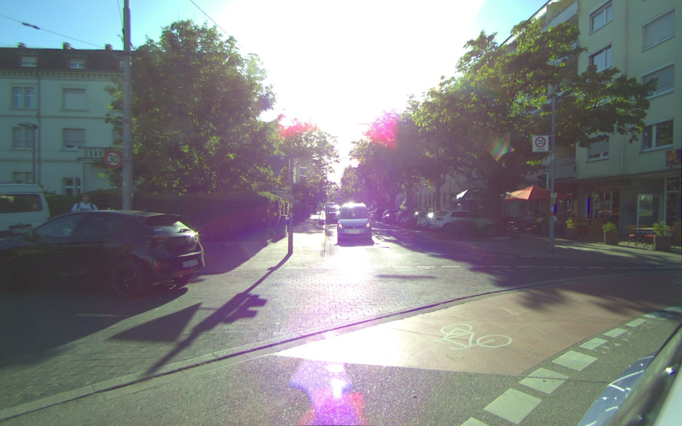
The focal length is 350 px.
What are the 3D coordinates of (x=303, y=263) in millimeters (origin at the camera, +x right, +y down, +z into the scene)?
(-947, 1491, 10090)

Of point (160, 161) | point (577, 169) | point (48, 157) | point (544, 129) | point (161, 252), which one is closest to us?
point (161, 252)

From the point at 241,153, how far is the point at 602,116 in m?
16.1

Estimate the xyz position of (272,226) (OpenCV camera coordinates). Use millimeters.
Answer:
(-2757, 742, 15259)

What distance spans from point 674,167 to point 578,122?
4.65 metres

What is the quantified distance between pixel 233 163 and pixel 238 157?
0.44 meters

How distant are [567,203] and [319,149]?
31877mm

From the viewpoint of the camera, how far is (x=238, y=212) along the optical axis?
1311 cm

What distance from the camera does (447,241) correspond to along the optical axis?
57.2 feet

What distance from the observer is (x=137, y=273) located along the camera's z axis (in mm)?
5929

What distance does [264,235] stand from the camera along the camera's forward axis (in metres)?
13.4

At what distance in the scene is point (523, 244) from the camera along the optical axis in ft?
50.9

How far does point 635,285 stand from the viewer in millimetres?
7035

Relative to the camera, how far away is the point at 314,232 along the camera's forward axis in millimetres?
20400

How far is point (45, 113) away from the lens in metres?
32.0

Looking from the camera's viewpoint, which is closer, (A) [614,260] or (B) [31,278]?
(B) [31,278]

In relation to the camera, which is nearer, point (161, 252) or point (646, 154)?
point (161, 252)

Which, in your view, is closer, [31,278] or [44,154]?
[31,278]

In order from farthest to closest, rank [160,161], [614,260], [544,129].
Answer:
[160,161] → [544,129] → [614,260]

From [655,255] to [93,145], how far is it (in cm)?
3931

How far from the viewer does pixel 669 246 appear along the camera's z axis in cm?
1341

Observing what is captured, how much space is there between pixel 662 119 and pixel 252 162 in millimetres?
21461

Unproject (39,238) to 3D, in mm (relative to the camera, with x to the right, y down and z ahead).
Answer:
(-5270, 509, 6260)
